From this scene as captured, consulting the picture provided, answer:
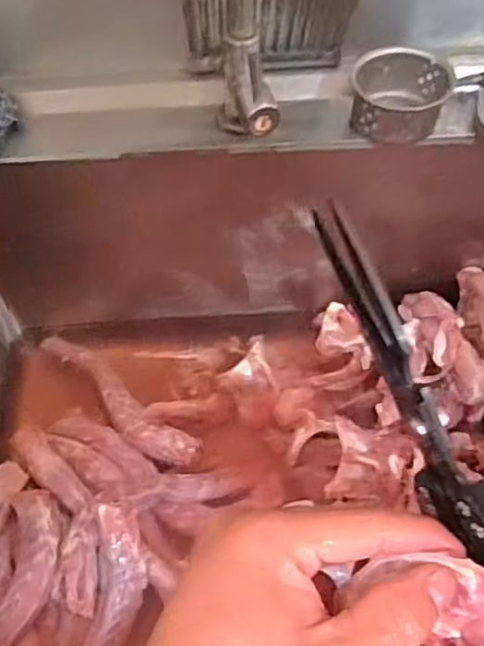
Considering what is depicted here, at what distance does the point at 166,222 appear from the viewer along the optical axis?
745 mm

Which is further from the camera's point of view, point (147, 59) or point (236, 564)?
point (147, 59)

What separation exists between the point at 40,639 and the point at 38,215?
457mm

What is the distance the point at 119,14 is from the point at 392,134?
243mm

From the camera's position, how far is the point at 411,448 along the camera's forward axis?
563 millimetres

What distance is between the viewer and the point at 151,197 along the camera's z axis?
750mm

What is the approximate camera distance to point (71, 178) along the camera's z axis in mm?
745

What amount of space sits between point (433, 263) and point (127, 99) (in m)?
0.334

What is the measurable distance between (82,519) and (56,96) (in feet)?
1.203

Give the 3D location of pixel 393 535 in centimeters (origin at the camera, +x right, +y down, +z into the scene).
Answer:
(5.8, 8.1, 23.7)

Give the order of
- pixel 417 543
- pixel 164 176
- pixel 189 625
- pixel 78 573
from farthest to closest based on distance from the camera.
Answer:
pixel 164 176
pixel 78 573
pixel 417 543
pixel 189 625

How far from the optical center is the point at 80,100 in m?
0.589

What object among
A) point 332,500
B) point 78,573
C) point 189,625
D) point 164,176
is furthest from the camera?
point 164,176

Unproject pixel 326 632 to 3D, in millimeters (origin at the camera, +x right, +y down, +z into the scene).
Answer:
(31, 111, 216)

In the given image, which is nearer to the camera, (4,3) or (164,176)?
(4,3)

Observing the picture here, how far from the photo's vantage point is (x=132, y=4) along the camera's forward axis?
1.847 ft

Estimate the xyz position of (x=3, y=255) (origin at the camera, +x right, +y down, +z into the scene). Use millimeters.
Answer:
(-266, -72, 715)

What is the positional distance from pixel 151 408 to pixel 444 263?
324 mm

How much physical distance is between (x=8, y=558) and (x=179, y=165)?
461 mm

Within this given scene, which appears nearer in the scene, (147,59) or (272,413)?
(147,59)

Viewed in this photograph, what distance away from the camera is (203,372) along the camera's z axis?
2.147ft

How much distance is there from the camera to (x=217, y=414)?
641 millimetres

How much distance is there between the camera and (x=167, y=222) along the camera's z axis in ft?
2.445
